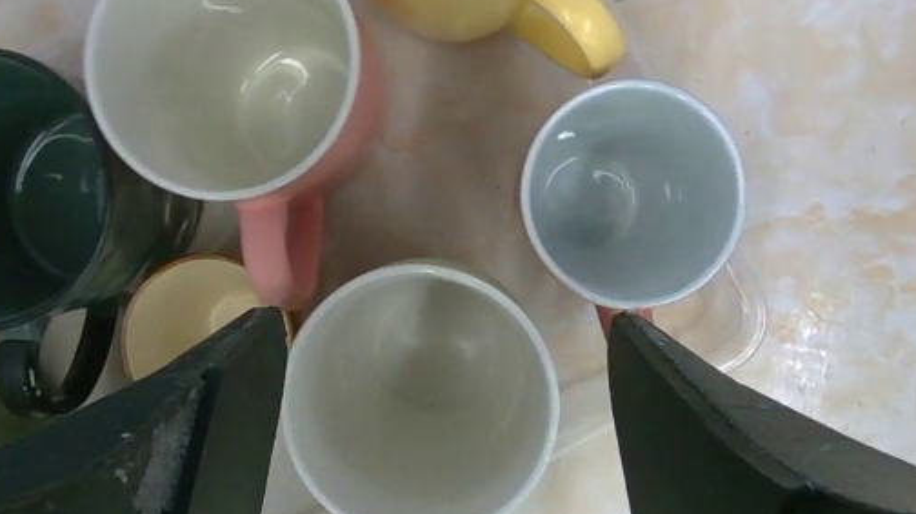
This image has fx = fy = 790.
### If you rotated this photo by 180 degrees, would the green cup at (420, 405) be the higher of the two, compared with the pink cup at (222, 60)? Answer in JSON.
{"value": "yes"}

### Would a right-to-left scan of this photo reach the pink cup at (222, 60) before the green cup at (420, 405)? Answer in JSON.
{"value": "no"}

### Suppose the robot is aiming for the green cup at (420, 405) but is positioned above the smaller grey-lined cup at (631, 195) by mistake. To fix this, should it move left or right? Answer in JSON.
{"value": "left"}

### If the image were rotated 180 degrees, which side of the pink cup at (222, 60) would the smaller grey-lined cup at (631, 195) be on, left or right? Answer in JSON.
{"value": "left"}

